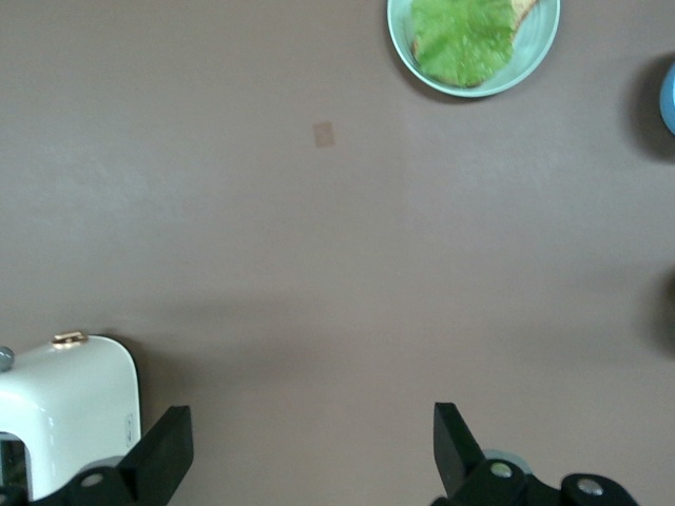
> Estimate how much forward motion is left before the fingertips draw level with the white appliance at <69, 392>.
26.7 cm
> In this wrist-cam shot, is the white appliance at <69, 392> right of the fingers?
no
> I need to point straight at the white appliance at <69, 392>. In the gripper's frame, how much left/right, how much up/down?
28.5 cm to the left, 10.9 cm down
